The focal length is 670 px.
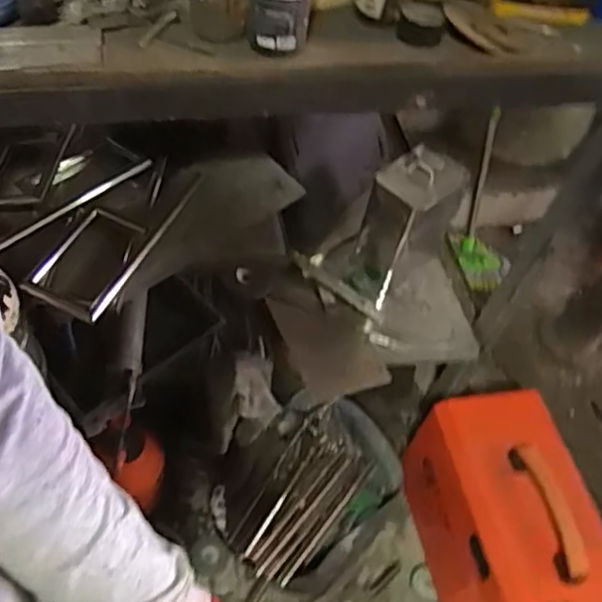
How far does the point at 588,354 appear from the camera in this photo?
1.69m

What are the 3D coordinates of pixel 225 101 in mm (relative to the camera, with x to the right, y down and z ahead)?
(-83, -218, 713)

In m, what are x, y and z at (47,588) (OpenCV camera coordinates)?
(-0.170, 0.191, 0.449)

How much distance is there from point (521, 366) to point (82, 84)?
4.304 ft

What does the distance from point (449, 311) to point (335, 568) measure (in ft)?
1.73

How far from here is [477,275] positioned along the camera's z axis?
1.88m

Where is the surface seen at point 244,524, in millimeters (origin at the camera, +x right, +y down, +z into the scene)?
(-109, 411, 1288)

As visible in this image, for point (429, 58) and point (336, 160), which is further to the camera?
point (336, 160)

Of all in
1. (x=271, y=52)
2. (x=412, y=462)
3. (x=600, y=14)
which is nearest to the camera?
(x=271, y=52)

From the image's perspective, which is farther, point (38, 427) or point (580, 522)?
point (580, 522)

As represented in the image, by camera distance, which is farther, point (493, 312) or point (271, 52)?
point (493, 312)

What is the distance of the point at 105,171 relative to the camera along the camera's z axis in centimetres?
105.3

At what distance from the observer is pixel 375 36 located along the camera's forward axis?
760 millimetres

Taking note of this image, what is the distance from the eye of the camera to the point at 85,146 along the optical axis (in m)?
1.07

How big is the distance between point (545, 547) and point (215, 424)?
0.56m

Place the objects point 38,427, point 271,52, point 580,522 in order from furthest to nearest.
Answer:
point 580,522
point 271,52
point 38,427

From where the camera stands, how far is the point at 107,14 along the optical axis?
0.70 m

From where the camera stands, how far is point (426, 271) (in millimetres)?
1433

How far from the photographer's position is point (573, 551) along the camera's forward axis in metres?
1.15

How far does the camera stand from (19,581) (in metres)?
0.44

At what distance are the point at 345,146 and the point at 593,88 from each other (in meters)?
0.67

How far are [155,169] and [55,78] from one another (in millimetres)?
387

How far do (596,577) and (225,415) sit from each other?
0.62 metres
